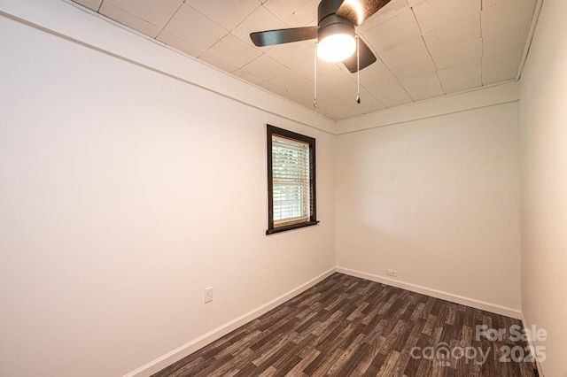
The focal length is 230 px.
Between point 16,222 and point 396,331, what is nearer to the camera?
point 16,222

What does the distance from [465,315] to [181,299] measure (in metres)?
2.99

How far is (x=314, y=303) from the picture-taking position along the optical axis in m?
2.89

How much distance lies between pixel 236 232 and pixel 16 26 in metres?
2.05

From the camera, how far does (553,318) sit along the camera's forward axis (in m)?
1.37

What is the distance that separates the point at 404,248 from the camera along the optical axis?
3287 millimetres

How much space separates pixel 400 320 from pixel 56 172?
3.23m

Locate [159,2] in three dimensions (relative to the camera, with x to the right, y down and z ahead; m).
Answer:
(-0.78, -1.17, 1.46)

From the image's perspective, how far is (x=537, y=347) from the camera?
5.70 feet

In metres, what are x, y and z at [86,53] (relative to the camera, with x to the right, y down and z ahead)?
(-1.31, -0.90, 1.55)

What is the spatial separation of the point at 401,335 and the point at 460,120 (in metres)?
2.56

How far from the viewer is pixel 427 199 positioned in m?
3.10

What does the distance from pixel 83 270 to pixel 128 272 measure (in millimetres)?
260

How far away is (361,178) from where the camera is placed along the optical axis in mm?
3709

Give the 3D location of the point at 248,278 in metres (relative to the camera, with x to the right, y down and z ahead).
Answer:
(-0.38, 0.98, 2.54)

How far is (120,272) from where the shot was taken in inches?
65.6

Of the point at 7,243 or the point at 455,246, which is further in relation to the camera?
the point at 455,246

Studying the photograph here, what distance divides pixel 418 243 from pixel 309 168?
5.97ft

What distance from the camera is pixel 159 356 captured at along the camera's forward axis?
72.9 inches

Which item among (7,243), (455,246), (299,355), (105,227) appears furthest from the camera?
(455,246)

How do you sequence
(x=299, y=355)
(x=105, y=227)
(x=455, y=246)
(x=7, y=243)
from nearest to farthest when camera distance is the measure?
(x=7, y=243) → (x=105, y=227) → (x=299, y=355) → (x=455, y=246)

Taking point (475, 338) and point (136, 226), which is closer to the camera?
point (136, 226)

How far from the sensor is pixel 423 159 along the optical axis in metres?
3.14
